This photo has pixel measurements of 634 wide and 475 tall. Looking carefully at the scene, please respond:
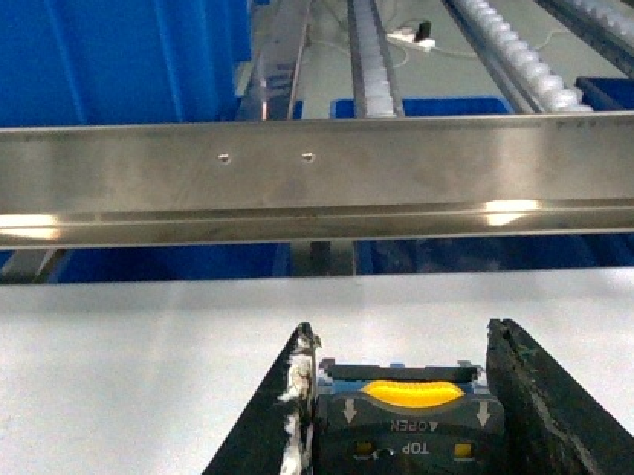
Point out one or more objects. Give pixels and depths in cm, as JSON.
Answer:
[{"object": "button", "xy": [413, 393], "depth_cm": 8.7}, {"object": "white table", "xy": [80, 393], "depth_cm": 46.9}]

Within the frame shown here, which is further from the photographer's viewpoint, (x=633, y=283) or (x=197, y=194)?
(x=633, y=283)

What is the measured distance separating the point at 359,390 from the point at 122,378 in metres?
0.428

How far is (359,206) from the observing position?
444mm

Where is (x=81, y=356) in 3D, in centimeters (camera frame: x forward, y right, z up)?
(49.3, -18.3, -9.2)

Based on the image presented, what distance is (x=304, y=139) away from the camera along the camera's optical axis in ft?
1.333

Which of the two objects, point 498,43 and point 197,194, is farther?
point 498,43

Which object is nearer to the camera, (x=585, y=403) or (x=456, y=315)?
(x=585, y=403)

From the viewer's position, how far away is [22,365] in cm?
49.0

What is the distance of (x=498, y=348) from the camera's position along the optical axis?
92 mm

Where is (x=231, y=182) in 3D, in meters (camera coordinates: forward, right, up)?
(0.427, -0.059, 0.039)

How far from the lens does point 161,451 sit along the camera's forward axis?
0.433 meters

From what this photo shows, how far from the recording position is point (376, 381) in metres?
0.088

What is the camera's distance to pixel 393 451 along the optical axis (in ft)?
0.273

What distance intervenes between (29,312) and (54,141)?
0.630ft

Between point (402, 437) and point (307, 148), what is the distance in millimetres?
339

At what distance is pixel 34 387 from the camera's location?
1.562 feet

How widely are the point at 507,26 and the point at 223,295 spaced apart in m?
0.436
